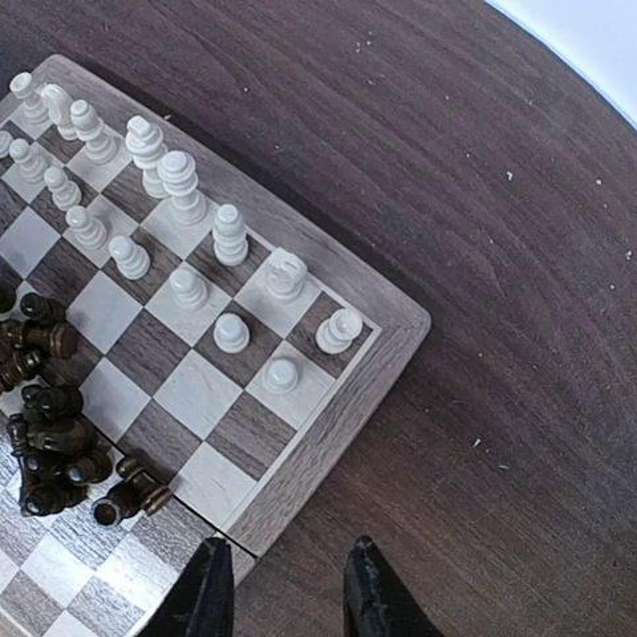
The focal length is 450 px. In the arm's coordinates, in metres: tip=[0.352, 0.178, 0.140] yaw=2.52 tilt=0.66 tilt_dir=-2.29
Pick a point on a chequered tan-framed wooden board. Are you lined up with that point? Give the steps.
Chequered tan-framed wooden board: pixel (243, 454)
Spot straight below the gripper: (271, 492)
Error right in the picture ≈ -0.013 m
Error up in the picture ≈ 0.018 m
Picture right, in the arm's axes = (cos(yaw), sin(yaw)) = (cos(2.52), sin(2.52)) = (-0.813, 0.582)
Picture up, in the arm's axes = (-sin(yaw), cos(yaw)) = (-0.582, -0.813)
Move = error right × picture right + error up × picture up = -0.013 × (-0.813, 0.582) + 0.018 × (-0.582, -0.813) = (0.000, -0.022) m
Target = tip + move = (0.352, 0.178) + (0.000, -0.022) = (0.352, 0.156) m
Distance to move = √(0.000² + (-0.022)²) = 0.022 m
Lined up (within 0.02 m)? 0.022 ≥ 0.02, so no
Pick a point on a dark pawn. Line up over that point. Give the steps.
Dark pawn: pixel (45, 311)
Spot straight below the gripper: (271, 492)
Error right in the picture ≈ -0.103 m
Error up in the picture ≈ 0.079 m
Picture right, in the arm's axes = (cos(yaw), sin(yaw)) = (cos(2.52), sin(2.52)) = (-0.813, 0.582)
Picture up, in the arm's axes = (-sin(yaw), cos(yaw)) = (-0.582, -0.813)
Move = error right × picture right + error up × picture up = -0.103 × (-0.813, 0.582) + 0.079 × (-0.582, -0.813) = (0.038, -0.124) m
Target = tip + move = (0.352, 0.178) + (0.038, -0.124) = (0.390, 0.054) m
Distance to move = √(0.038² + (-0.124)²) = 0.130 m
Lined up before moving (within 0.02 m)? 0.130 ≥ 0.02, so no
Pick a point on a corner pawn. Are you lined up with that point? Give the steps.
Corner pawn: pixel (67, 193)
Spot straight below the gripper: (271, 492)
Error right in the picture ≈ -0.103 m
Error up in the picture ≈ 0.142 m
Picture right, in the arm's axes = (cos(yaw), sin(yaw)) = (cos(2.52), sin(2.52)) = (-0.813, 0.582)
Picture up, in the arm's axes = (-sin(yaw), cos(yaw)) = (-0.582, -0.813)
Move = error right × picture right + error up × picture up = -0.103 × (-0.813, 0.582) + 0.142 × (-0.582, -0.813) = (0.001, -0.175) m
Target = tip + move = (0.352, 0.178) + (0.001, -0.175) = (0.353, 0.003) m
Distance to move = √(0.001² + (-0.175)²) = 0.175 m
Lined up (within 0.02 m)? 0.175 ≥ 0.02, so no
